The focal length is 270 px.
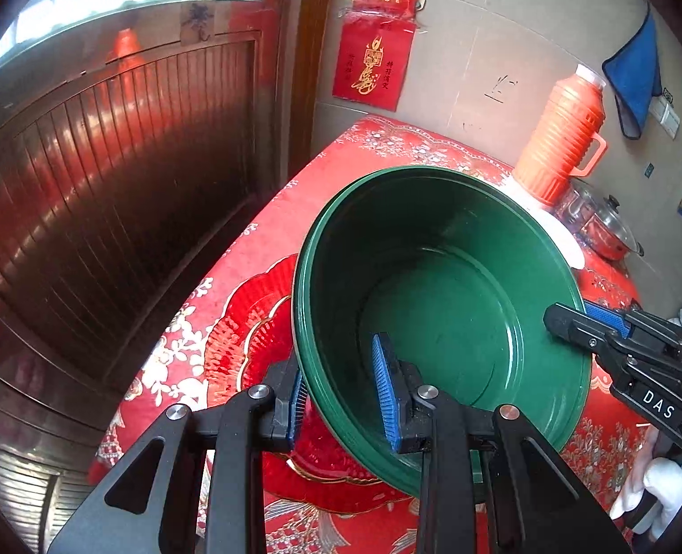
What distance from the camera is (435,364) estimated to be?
0.15 meters

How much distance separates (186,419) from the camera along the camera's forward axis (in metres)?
0.06

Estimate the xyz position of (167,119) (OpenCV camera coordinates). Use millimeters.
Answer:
(-273, -248, 315)

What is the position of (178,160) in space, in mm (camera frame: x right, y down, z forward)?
(-282, -201, 385)

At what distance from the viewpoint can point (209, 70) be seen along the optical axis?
33.4cm

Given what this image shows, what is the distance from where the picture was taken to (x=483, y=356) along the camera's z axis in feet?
0.51

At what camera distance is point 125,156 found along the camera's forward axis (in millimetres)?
273

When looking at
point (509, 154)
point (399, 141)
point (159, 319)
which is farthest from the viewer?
point (509, 154)

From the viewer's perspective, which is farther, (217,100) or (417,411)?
(217,100)

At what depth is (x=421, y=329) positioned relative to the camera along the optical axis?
0.515 feet

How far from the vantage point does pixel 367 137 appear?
0.51 metres

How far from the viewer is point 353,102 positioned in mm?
632

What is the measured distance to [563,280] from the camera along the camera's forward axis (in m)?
0.13

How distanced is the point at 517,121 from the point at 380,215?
65.8cm

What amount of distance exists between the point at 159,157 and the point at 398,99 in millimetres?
570

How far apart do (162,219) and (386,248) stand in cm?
42.9

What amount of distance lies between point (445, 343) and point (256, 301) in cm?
14.4

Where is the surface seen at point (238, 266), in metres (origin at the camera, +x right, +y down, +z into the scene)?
(-0.106, -0.011, 0.270)

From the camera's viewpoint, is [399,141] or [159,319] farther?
[399,141]

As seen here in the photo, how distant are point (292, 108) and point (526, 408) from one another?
0.75m

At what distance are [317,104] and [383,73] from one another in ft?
0.70

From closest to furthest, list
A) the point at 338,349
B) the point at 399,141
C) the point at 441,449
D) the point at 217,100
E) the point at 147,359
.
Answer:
the point at 441,449, the point at 338,349, the point at 147,359, the point at 217,100, the point at 399,141

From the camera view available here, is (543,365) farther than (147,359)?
No
